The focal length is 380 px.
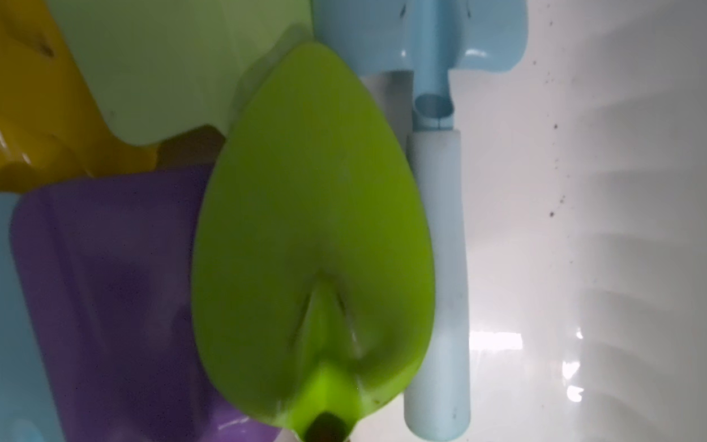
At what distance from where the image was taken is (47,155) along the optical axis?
4.13 inches

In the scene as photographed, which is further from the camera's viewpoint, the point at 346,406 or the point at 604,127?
the point at 604,127

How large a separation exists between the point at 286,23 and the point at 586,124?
105 millimetres

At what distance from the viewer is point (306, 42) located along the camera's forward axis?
11.4 cm

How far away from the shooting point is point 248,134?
0.330 feet

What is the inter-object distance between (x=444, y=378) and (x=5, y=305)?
0.124 meters

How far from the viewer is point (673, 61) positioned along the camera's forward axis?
10.4cm

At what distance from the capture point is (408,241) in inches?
4.09

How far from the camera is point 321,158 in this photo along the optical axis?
0.326 ft

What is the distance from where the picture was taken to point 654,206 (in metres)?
0.115

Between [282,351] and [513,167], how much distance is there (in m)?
0.100

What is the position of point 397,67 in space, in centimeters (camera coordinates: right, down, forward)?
(1.3, -4.1, 11.2)

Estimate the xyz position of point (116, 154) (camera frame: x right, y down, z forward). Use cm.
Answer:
(-6.0, -1.5, 10.4)

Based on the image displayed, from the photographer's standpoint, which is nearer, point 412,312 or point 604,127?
point 412,312

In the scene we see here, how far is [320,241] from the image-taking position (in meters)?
0.098

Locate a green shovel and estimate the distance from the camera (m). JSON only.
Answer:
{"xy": [312, 264], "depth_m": 0.098}

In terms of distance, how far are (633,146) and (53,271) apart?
0.169 m
